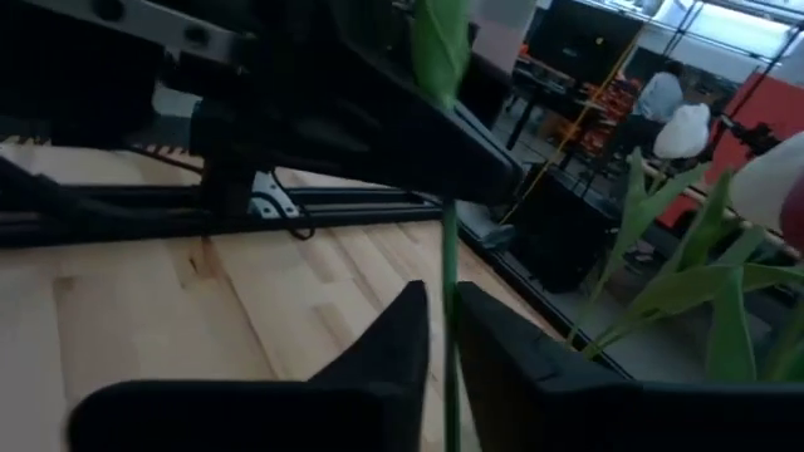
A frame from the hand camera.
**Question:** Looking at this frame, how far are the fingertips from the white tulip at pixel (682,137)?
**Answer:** Roughly 0.305 meters.

